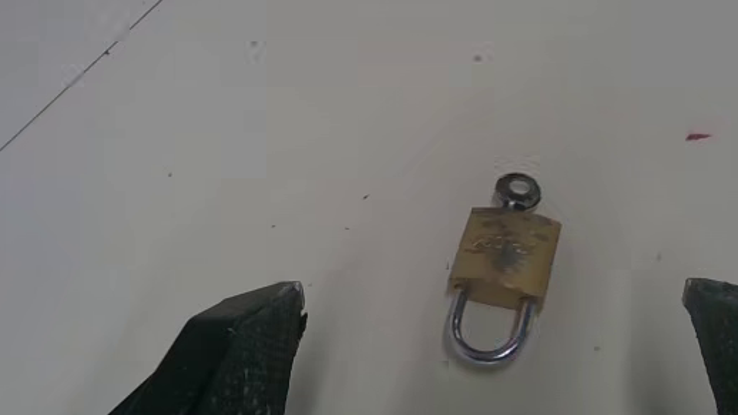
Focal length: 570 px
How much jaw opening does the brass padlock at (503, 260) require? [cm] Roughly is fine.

2 cm.

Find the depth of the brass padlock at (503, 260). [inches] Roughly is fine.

5 in.

